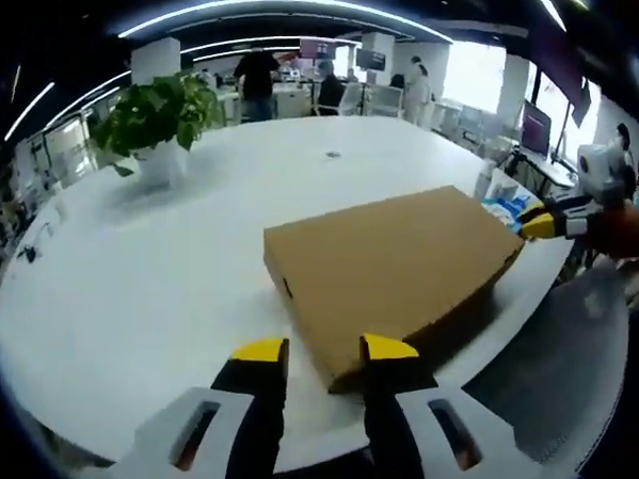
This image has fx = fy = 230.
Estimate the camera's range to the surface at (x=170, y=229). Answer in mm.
About 365mm.
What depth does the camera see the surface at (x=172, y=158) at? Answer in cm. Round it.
About 47cm.
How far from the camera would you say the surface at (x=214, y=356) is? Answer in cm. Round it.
About 21cm.
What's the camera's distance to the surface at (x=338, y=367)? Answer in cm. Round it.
About 12cm.
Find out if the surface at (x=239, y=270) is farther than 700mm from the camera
No.
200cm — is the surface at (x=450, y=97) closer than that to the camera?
No.
